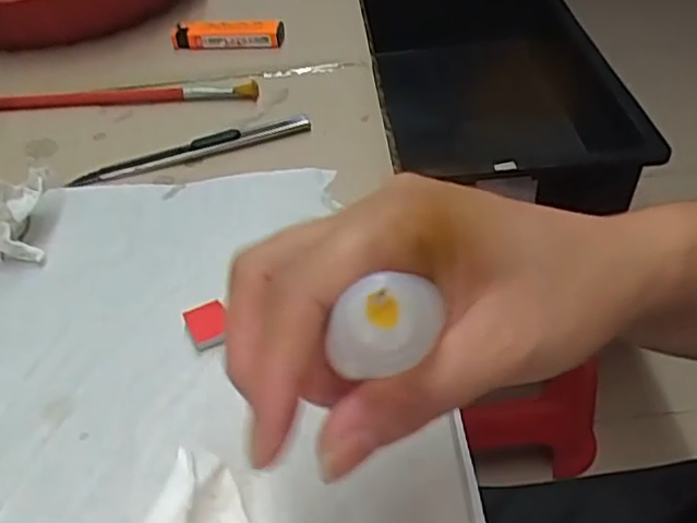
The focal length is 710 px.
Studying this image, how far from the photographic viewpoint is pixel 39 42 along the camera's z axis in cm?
52.8

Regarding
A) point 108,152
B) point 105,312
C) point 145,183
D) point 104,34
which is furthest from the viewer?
point 104,34

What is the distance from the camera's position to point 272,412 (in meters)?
0.163

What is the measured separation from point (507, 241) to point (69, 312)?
0.751 ft

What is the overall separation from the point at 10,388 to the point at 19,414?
0.052 feet

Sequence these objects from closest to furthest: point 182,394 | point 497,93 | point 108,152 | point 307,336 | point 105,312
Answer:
1. point 307,336
2. point 182,394
3. point 105,312
4. point 108,152
5. point 497,93

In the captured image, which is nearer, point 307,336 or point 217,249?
point 307,336

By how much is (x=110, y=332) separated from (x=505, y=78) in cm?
88.3

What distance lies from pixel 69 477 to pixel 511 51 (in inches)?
36.72

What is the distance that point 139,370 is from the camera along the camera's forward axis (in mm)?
298

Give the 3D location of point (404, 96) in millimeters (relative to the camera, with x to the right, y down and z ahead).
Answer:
(84, -248, 1067)

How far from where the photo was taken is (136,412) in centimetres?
27.9

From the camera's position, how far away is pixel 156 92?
0.463m

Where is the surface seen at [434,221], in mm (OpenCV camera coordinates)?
(21, -10, 171)

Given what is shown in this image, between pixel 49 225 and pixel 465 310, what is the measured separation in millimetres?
276

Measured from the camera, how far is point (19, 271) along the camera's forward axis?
34.6 cm

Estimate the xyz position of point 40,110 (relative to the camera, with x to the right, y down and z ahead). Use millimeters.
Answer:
(-198, -97, 454)

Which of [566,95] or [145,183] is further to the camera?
[566,95]

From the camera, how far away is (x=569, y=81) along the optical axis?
3.696 feet

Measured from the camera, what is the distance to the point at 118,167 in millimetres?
405

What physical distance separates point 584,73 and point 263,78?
2.681 ft

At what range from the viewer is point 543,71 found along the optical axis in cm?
110.0
